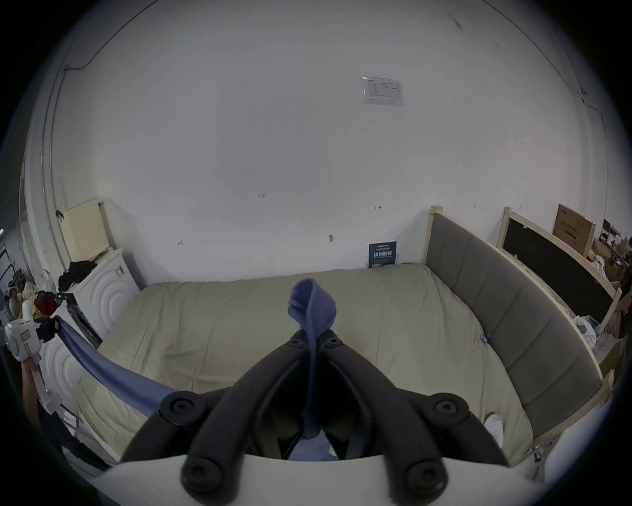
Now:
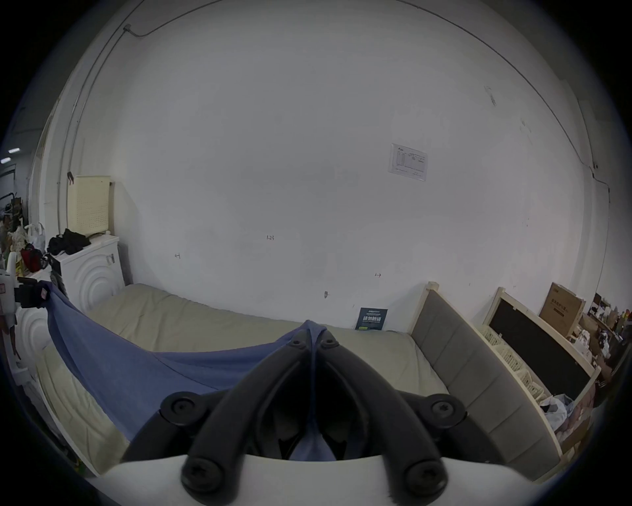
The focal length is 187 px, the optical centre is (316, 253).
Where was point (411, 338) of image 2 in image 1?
[426, 266]
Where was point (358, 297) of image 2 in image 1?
[363, 233]
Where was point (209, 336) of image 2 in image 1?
[227, 307]
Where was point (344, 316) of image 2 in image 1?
[354, 256]
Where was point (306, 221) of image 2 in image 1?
[293, 170]
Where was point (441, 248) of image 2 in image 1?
[436, 170]
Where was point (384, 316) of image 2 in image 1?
[394, 249]
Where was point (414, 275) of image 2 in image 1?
[415, 202]
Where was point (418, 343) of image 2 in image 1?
[434, 270]
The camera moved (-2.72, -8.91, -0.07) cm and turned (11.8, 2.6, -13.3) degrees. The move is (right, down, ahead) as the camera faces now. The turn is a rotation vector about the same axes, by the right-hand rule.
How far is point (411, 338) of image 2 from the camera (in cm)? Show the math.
Match in image 1: (426, 266)
Lens distortion: too large to triangulate
Depth ≈ 95.2 cm
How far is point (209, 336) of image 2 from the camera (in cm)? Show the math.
Match in image 1: (227, 307)
Lens distortion: too large to triangulate
Depth ≈ 76.9 cm
